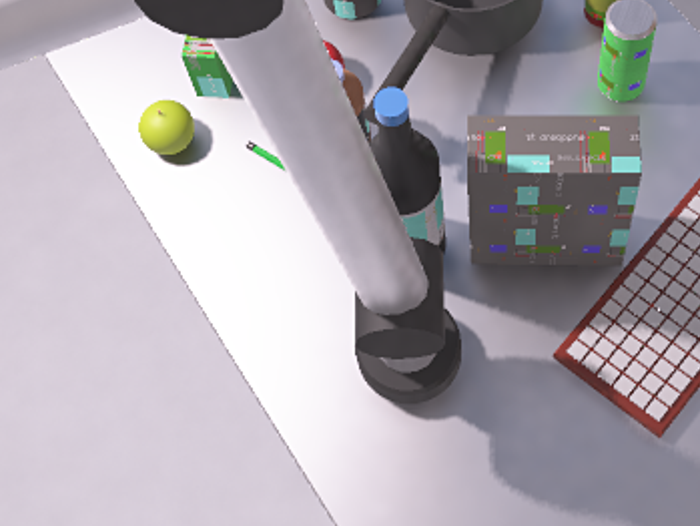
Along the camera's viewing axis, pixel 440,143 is 1.44 m out.
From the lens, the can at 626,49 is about 1.33 m away.
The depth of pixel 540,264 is 1.37 m.
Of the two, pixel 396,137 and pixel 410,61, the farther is pixel 410,61.
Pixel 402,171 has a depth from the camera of 1.19 m.
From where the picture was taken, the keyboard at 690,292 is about 1.33 m away.
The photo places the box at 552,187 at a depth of 1.20 m.
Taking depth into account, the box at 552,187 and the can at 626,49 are 0.23 m apart.
